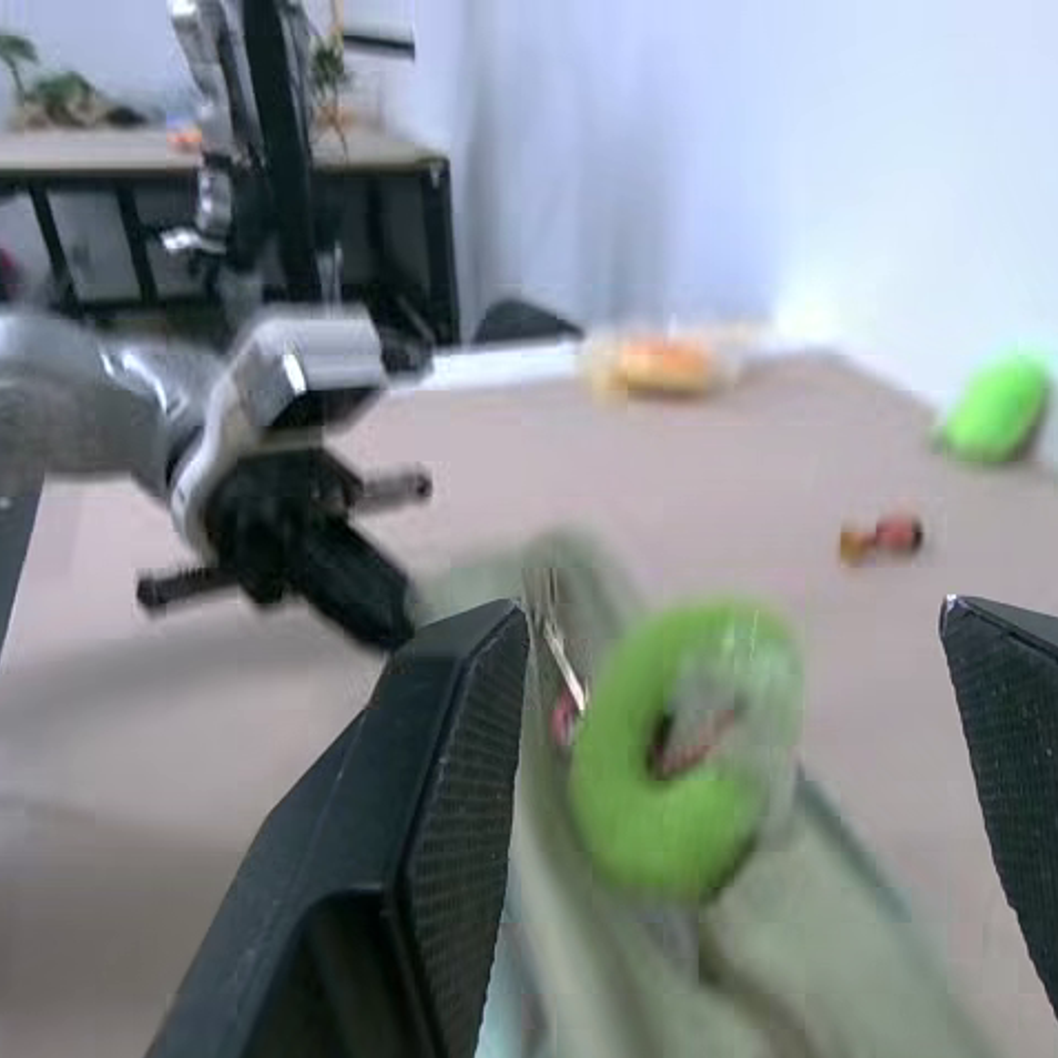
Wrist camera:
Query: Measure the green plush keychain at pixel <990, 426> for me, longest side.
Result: around 0.102 m
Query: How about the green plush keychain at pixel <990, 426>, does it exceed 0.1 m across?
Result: no
